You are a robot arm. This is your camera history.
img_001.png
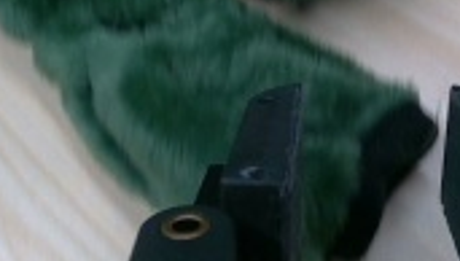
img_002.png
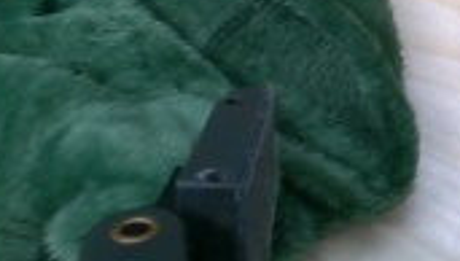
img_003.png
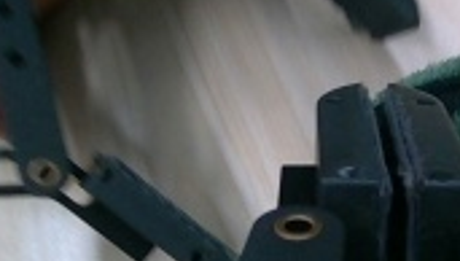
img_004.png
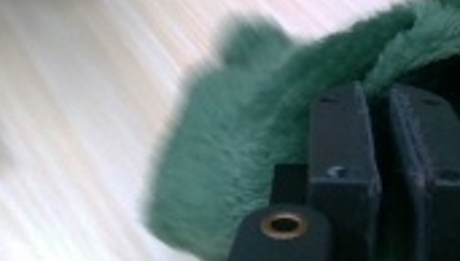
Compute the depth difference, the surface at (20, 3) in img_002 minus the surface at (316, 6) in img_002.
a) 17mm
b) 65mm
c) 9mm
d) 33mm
d) 33mm
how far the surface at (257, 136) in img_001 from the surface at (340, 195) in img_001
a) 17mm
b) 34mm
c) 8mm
b) 34mm
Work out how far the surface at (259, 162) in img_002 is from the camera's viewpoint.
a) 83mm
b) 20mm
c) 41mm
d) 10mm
a) 83mm
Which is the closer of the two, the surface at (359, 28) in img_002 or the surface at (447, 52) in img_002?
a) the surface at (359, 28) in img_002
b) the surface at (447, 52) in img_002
a) the surface at (359, 28) in img_002
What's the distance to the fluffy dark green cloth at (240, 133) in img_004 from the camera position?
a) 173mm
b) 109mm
b) 109mm
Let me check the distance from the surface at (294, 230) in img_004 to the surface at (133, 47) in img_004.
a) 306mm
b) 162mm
b) 162mm
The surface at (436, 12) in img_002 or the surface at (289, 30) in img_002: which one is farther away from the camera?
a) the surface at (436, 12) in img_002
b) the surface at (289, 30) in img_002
a) the surface at (436, 12) in img_002
